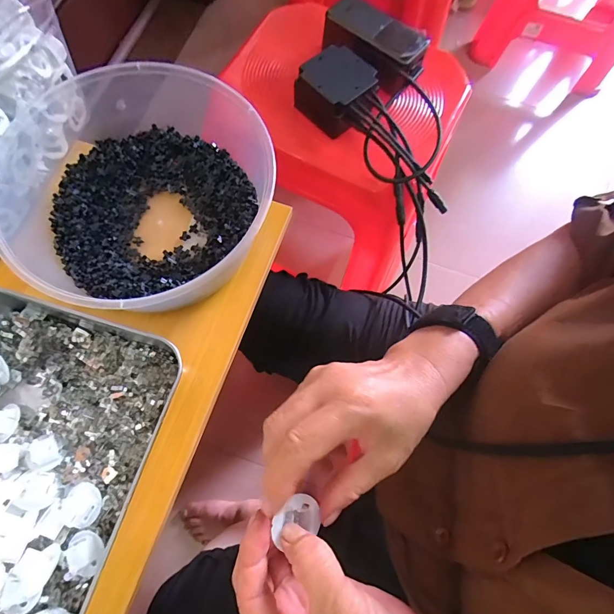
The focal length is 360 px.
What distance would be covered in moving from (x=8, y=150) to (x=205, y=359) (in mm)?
264

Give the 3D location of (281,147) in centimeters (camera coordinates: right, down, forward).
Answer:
(-3.5, -20.3, 48.0)

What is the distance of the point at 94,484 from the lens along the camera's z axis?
280mm

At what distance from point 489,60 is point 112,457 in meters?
1.47

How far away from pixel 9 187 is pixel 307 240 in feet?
2.34

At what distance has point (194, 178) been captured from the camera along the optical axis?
1.275 feet

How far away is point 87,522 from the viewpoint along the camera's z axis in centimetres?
26.3

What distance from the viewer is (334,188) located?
486mm

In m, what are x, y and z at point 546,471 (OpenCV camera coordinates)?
(0.118, 0.082, 0.183)

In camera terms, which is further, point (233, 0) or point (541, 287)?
point (233, 0)

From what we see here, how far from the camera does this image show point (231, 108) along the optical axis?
35.6cm

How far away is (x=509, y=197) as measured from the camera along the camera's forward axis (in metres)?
1.48

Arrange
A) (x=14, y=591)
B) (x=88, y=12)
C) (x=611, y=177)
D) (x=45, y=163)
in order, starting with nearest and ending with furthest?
(x=14, y=591)
(x=45, y=163)
(x=88, y=12)
(x=611, y=177)

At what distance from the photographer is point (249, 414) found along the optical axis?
786 millimetres

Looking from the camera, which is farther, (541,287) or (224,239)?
(224,239)

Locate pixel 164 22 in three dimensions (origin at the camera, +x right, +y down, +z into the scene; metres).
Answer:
(-0.537, -1.053, 1.391)

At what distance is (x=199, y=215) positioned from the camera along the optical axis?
378mm

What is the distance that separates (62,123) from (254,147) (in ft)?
0.71

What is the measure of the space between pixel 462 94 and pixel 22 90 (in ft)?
1.72

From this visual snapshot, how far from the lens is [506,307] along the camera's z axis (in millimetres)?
280

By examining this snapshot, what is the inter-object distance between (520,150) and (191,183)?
1307 millimetres

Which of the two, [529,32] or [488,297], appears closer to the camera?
[488,297]

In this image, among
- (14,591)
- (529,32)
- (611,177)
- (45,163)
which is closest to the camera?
(14,591)
